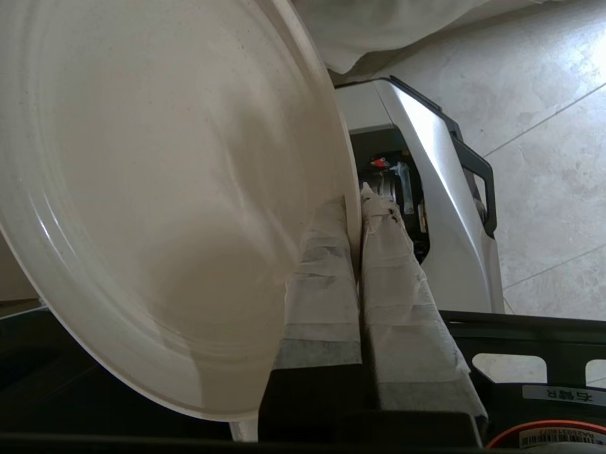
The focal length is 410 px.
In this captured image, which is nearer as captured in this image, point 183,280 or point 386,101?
point 183,280

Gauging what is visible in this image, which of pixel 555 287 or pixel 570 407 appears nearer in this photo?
pixel 570 407

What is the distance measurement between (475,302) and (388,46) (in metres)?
0.531

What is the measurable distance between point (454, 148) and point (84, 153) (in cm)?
73.2

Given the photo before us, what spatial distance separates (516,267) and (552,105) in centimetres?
40.6

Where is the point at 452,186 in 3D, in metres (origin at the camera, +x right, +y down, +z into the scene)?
(0.297, -0.081, 0.799)

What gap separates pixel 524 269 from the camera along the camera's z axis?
1029 mm

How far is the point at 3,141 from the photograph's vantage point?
189mm

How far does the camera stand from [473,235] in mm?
798

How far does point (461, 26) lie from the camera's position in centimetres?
90.2

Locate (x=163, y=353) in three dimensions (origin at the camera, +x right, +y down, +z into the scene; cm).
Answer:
(-6.8, 6.2, 20.4)

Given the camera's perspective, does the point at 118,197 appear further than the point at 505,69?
No

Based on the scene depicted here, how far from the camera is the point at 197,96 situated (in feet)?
0.581

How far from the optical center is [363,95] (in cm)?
81.6

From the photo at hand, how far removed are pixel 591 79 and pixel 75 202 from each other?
1005 mm

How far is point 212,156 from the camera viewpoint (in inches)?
7.41

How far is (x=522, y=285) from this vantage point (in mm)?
1044

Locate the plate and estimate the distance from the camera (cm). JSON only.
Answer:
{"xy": [148, 209], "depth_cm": 20.7}
